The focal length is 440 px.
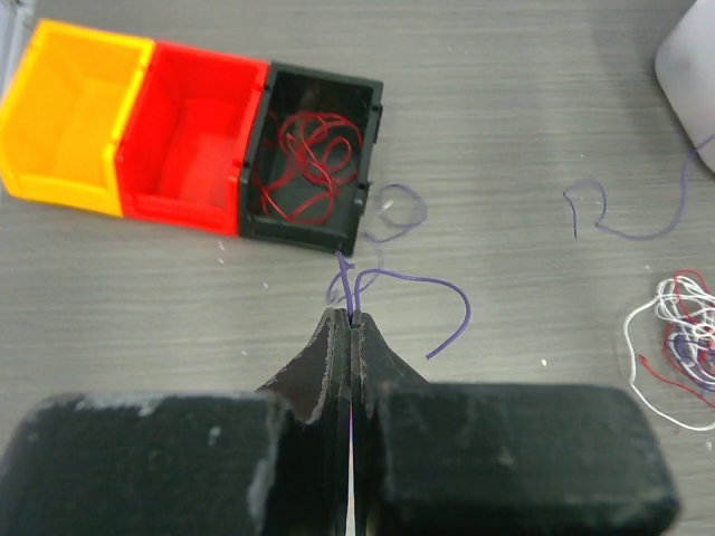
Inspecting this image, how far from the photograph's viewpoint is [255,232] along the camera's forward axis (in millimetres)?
446

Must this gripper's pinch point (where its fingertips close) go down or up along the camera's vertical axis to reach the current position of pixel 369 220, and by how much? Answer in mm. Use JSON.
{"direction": "up", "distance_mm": 74}

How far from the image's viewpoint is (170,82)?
1.552 feet

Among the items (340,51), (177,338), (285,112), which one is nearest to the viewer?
(177,338)

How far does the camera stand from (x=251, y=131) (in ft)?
1.403

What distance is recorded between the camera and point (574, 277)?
1.607 feet

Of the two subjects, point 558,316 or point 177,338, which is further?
point 558,316

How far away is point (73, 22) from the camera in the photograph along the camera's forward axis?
0.545 metres

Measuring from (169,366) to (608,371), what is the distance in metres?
0.456

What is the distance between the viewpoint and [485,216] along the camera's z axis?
504 millimetres

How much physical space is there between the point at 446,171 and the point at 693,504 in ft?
1.677

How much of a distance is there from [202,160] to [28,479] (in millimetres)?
513

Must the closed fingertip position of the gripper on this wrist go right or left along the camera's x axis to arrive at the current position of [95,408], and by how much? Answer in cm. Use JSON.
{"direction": "left", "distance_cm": 1.7}

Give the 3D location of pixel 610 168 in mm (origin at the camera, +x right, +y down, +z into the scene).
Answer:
(308, -125, 532)

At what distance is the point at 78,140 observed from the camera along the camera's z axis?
49.7 cm

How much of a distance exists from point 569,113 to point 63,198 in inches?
23.30

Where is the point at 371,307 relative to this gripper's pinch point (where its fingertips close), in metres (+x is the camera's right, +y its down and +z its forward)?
(0.017, 0.021, 0.317)

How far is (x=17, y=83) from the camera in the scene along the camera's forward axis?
427 millimetres

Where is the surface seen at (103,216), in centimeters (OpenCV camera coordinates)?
(-27.9, -5.9, 47.6)

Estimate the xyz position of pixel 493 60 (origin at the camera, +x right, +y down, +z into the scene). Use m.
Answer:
(0.175, -0.273, 0.566)

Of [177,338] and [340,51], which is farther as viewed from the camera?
[340,51]

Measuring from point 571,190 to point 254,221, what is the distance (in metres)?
0.370

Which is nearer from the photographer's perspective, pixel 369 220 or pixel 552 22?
pixel 369 220

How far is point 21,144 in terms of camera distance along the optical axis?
43.7 cm

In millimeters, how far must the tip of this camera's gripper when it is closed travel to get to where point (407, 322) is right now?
322

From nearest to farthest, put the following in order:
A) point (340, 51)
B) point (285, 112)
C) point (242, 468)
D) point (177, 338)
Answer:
point (242, 468) < point (177, 338) < point (285, 112) < point (340, 51)

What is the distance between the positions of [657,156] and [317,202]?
0.425 meters
